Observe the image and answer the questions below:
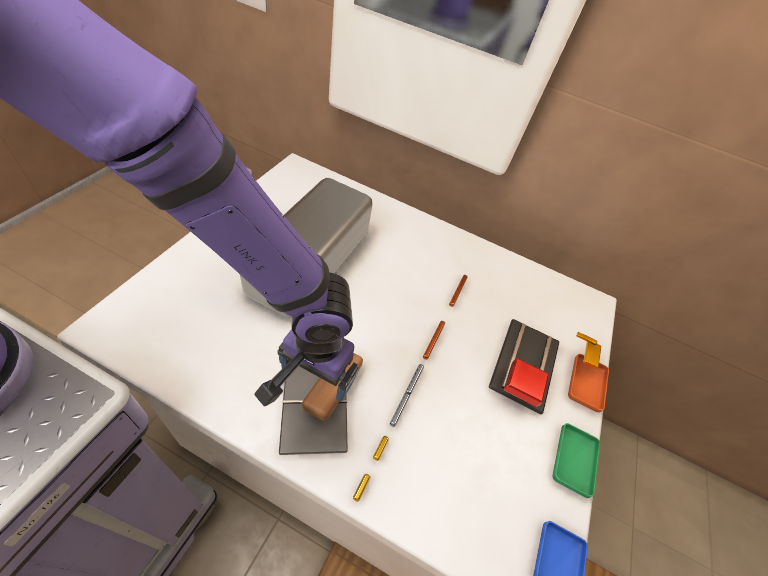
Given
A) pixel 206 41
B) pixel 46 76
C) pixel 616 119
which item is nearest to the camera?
pixel 46 76

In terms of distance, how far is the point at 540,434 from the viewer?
34.01 inches

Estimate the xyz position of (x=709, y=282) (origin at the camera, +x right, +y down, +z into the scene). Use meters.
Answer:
(0.966, -0.016, 1.188)

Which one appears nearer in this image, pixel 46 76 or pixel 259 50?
pixel 46 76

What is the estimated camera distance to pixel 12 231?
188.2 cm

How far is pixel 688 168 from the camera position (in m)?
1.02

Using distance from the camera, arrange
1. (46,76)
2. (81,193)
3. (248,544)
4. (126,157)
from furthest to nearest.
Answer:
(81,193), (248,544), (126,157), (46,76)

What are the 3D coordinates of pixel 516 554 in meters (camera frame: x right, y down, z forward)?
(0.237, 0.476, 0.715)

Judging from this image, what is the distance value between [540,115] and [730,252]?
2.129 feet

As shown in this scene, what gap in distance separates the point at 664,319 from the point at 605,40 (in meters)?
0.90

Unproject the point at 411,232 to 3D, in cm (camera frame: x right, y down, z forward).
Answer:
(8.2, -16.6, 119.5)

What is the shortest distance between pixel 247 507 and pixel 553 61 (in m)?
1.61

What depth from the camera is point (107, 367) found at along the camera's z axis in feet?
2.65

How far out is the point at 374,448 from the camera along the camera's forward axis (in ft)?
2.59

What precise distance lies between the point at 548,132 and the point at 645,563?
61.95 inches

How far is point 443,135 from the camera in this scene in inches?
45.90

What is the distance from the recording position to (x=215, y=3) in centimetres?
129.8

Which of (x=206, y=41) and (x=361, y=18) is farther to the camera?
(x=206, y=41)

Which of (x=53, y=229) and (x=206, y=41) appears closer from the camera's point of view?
(x=206, y=41)

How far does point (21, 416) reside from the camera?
591mm

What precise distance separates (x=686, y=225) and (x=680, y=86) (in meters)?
0.38

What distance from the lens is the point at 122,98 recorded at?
0.840 feet

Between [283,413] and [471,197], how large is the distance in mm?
932
